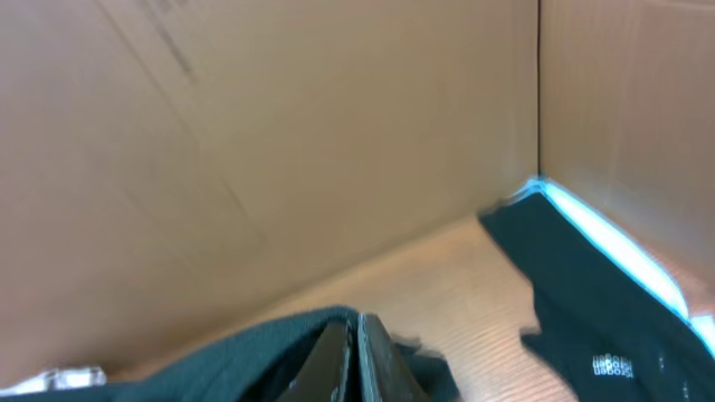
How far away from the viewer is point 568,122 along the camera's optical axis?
28.36 inches

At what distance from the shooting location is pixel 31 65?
46.8 centimetres

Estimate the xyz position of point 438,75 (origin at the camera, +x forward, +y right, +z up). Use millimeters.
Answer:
(665, 155, 228)

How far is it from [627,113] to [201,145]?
702 millimetres

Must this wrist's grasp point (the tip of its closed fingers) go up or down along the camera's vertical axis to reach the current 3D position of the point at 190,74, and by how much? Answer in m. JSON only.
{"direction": "up", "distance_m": 0.221}

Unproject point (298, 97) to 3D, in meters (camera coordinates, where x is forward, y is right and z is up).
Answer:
(0.607, -0.093, 0.171)

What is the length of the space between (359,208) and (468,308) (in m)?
0.297

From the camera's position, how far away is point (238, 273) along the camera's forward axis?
2.543 ft

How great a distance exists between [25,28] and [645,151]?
2.981 ft

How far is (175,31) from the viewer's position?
500 mm

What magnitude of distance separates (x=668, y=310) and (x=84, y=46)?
3.089ft

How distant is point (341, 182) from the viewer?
730mm

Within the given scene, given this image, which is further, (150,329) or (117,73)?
(150,329)

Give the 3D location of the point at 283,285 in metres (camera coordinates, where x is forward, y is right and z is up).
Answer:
(0.841, -0.165, -0.199)

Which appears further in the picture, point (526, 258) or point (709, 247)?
point (526, 258)

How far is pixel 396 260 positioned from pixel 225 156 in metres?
0.450

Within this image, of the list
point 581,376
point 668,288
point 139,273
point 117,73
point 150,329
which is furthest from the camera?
point 150,329

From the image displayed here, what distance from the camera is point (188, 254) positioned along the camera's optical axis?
70.7cm

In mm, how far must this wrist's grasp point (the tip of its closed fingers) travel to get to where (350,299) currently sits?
740

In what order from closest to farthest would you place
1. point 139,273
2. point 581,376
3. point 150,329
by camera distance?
point 581,376 → point 139,273 → point 150,329

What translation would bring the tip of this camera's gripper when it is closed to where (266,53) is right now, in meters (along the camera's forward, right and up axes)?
(0.458, -0.134, 0.259)

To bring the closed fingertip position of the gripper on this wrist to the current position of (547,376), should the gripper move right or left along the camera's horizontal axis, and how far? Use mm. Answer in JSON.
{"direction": "right", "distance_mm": 305}

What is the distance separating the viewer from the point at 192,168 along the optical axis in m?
0.614

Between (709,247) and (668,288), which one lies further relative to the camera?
(668,288)

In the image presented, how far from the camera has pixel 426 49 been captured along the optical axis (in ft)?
2.065

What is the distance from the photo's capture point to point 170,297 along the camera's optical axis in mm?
754

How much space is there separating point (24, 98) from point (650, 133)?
916mm
